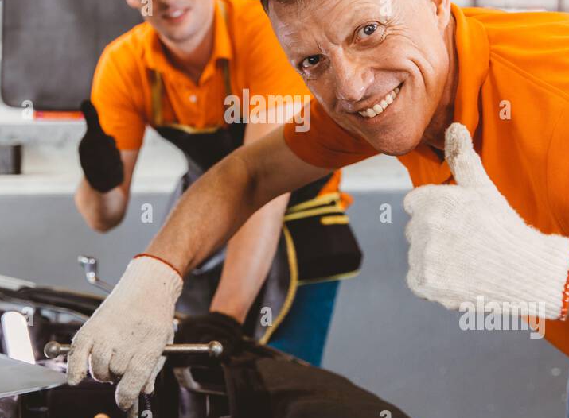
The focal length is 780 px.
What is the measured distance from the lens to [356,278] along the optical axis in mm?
2191

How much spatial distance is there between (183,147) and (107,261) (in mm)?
379

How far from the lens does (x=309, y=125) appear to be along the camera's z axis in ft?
3.82

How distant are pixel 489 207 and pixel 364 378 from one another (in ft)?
4.97

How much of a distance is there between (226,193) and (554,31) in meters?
0.50

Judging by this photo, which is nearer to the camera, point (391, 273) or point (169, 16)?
point (169, 16)

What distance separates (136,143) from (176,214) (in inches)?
36.1

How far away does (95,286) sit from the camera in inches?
82.4

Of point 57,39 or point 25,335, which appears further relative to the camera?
point 57,39

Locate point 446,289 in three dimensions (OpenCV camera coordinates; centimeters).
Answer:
(16, 8, 79)

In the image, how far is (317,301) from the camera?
199cm

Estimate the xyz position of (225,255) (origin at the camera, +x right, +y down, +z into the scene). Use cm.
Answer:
(-13, 10, 176)

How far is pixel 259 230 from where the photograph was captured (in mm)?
1640

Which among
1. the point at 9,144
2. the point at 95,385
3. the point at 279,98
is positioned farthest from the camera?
the point at 9,144

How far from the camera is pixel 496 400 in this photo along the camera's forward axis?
7.45 ft

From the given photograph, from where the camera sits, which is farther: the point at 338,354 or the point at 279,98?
the point at 338,354

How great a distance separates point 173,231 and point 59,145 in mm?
1109

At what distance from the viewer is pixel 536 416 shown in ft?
7.51

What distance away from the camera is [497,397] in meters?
2.27

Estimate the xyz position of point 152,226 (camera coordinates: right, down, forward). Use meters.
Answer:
(-0.36, 0.04, 2.10)

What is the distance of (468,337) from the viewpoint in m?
2.24

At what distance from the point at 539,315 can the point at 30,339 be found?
805 millimetres

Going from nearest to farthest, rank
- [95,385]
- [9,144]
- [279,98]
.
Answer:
[95,385] < [279,98] < [9,144]
